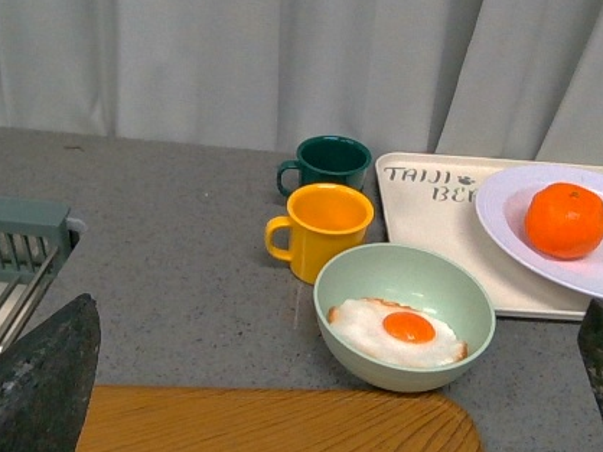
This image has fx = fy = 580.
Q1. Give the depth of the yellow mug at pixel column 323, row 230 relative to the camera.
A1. 0.491 m

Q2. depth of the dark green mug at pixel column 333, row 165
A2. 0.618 m

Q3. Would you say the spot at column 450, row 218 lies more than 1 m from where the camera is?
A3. Nope

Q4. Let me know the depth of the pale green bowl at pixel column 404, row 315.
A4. 0.470 m

